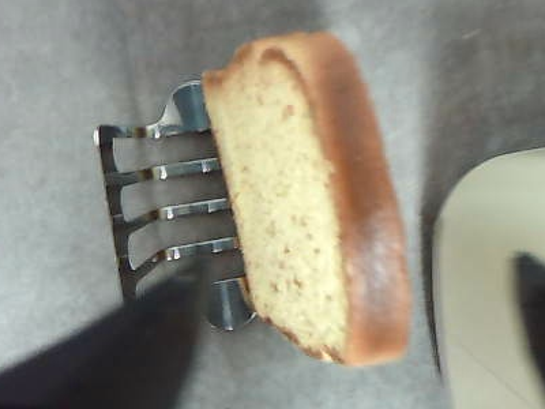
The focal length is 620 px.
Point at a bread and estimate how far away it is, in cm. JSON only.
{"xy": [315, 209], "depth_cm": 17.9}
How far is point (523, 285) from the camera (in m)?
0.11
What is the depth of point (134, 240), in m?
0.29
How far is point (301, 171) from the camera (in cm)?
18.3
